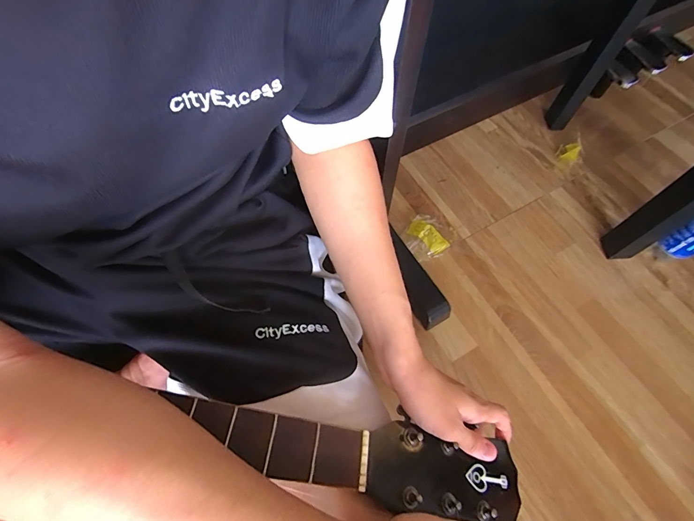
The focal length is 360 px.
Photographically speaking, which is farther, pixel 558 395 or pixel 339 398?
pixel 558 395

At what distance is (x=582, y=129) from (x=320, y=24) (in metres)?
0.70

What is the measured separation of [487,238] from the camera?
22.56 inches

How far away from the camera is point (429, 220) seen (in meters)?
0.57

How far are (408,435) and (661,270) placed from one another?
1.637 feet

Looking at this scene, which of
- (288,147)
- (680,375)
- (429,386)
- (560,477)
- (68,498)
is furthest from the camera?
(680,375)

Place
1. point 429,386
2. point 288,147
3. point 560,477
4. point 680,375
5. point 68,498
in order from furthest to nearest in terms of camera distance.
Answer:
1. point 680,375
2. point 560,477
3. point 288,147
4. point 429,386
5. point 68,498

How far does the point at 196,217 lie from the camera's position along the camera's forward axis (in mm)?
316

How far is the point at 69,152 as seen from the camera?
185 mm

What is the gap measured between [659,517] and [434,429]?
330 mm

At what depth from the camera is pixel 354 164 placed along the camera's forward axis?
33.2cm

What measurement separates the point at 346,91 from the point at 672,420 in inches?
21.91

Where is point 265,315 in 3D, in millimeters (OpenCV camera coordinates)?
(-81, 55, 355)

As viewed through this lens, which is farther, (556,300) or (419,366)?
(556,300)

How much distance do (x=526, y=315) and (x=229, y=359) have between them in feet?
1.36

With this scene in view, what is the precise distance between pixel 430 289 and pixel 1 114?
1.449 feet

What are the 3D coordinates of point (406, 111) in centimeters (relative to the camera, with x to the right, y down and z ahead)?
(5.6, -14.2, 34.0)

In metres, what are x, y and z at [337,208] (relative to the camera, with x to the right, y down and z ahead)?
(-0.009, -0.050, 0.339)

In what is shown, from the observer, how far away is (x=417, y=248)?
54.6 cm

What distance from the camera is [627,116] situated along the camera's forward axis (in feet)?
2.27

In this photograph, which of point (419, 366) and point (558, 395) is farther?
point (558, 395)

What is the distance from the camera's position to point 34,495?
17.7cm

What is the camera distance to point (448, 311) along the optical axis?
1.600 feet
